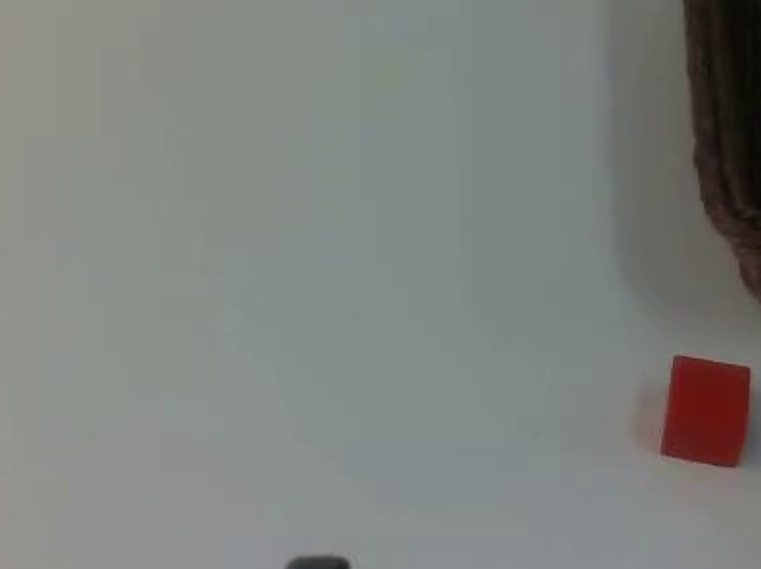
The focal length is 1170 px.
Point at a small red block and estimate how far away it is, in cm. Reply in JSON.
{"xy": [710, 391], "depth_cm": 44.3}
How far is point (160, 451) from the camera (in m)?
0.47
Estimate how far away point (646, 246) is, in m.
0.53
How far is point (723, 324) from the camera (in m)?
0.50
